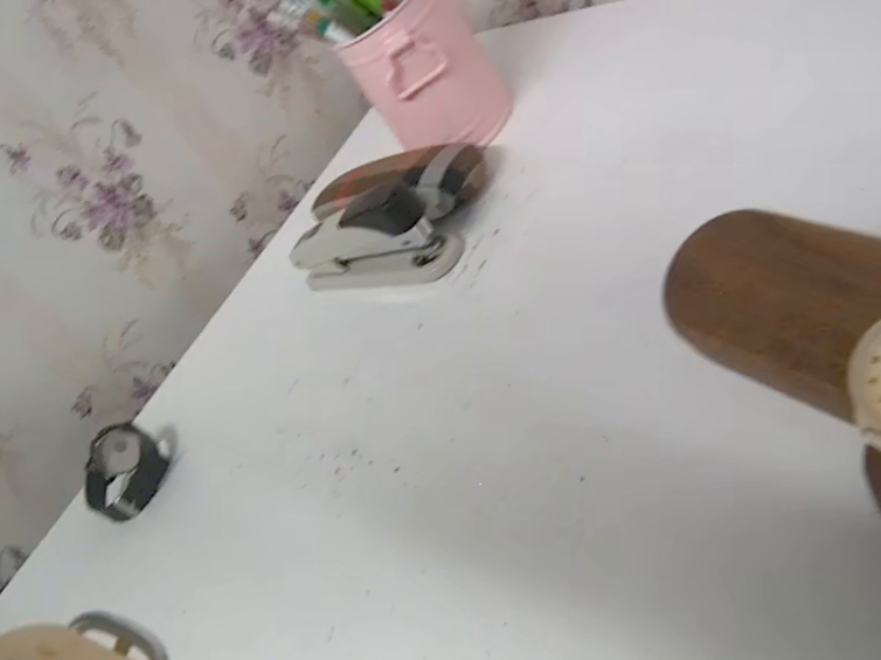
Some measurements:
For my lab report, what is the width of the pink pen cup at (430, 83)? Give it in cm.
About 8.4 centimeters.
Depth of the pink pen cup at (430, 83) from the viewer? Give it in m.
About 0.560 meters.
